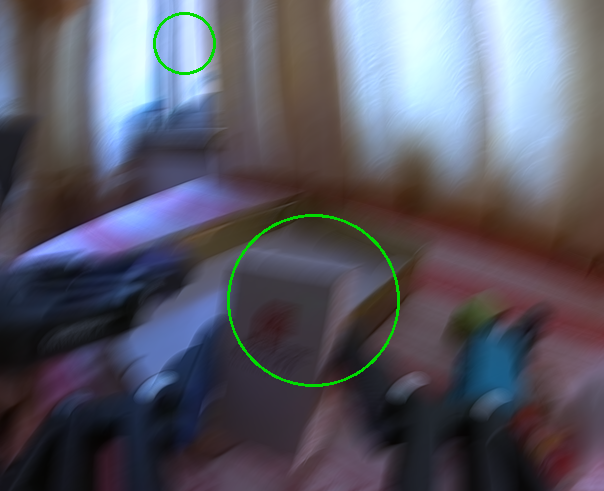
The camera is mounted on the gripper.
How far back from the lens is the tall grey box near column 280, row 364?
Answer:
about 9.2 centimeters
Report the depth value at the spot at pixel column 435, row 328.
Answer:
about 24.8 centimeters
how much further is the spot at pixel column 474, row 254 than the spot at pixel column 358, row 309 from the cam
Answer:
about 19.1 centimeters
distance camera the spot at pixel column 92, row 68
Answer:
about 60.2 centimeters
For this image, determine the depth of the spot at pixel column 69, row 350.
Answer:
about 8.4 centimeters
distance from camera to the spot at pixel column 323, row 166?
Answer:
about 53.3 centimeters
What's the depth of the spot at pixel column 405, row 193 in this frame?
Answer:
about 50.4 centimeters
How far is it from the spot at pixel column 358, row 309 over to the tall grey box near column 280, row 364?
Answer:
about 11.4 centimeters
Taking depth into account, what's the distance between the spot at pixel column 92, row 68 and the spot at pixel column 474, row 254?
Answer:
about 107.0 centimeters
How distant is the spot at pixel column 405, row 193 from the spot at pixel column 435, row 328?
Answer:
about 31.4 centimeters
